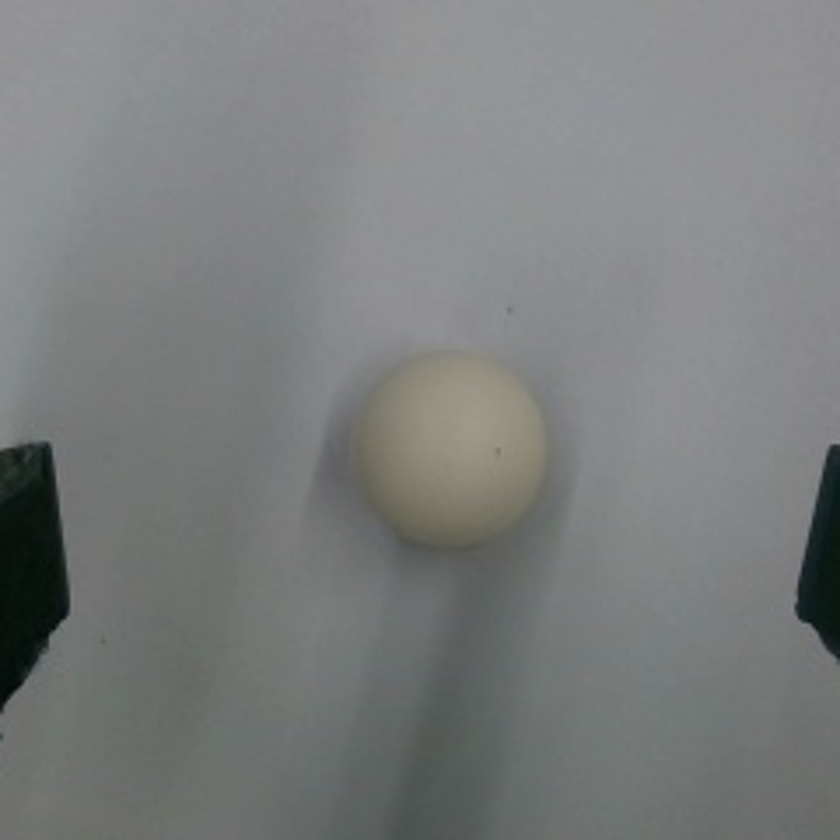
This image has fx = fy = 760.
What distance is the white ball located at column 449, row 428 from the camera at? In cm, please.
around 14.3 cm

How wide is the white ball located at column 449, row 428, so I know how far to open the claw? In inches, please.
around 1.5 in

